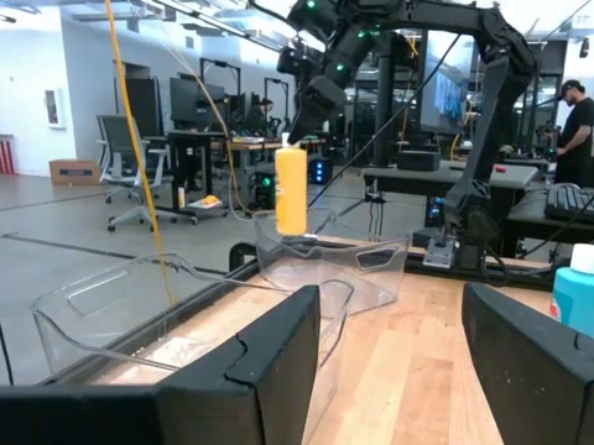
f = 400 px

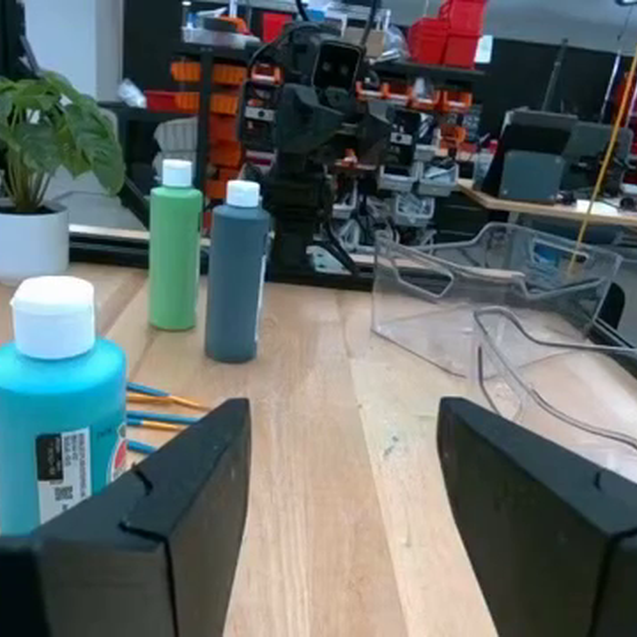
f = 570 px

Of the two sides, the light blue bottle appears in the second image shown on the left.
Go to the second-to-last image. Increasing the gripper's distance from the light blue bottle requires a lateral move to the left.
